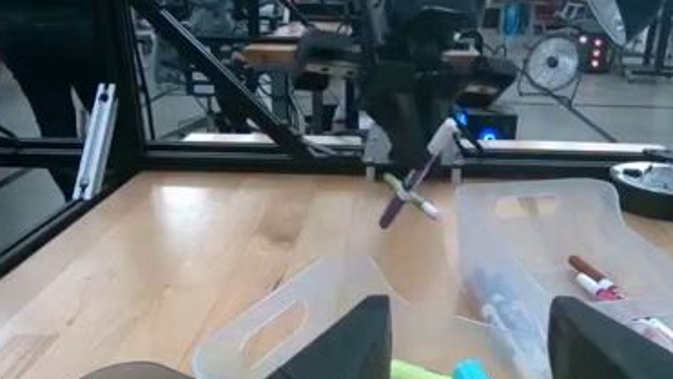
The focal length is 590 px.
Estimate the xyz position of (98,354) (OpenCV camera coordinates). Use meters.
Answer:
(-0.161, 0.114, 0.417)

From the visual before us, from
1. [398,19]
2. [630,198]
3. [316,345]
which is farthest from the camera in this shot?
[630,198]

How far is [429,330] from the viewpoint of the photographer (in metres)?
0.420

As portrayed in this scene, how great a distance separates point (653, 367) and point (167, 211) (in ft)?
2.085

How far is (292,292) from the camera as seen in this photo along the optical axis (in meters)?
0.341

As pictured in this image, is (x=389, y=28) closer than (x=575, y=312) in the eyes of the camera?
No

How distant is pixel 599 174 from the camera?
74.4 centimetres

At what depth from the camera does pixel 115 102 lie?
2.410 ft

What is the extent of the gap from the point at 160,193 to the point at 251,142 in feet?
0.500

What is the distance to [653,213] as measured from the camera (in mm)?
619

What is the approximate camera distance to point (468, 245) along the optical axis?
47.7 cm

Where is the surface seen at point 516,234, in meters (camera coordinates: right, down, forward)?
(0.169, 0.042, 0.537)

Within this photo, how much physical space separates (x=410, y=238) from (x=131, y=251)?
263mm

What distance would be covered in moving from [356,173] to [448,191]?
0.427ft

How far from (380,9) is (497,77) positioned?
0.123 meters

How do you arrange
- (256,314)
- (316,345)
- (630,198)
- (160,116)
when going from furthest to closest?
(160,116) > (630,198) > (256,314) > (316,345)

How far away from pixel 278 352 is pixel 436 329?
116mm

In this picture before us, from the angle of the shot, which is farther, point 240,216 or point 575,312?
point 240,216

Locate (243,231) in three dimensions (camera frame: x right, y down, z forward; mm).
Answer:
(-91, 43, 611)

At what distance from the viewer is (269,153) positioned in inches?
31.71

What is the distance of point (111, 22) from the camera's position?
0.706 metres

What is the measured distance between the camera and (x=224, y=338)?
0.941 feet

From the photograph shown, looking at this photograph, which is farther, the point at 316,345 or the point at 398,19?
the point at 398,19
